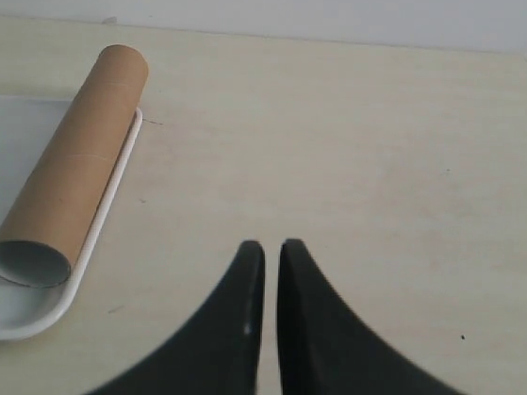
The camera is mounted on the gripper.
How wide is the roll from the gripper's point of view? 5 cm
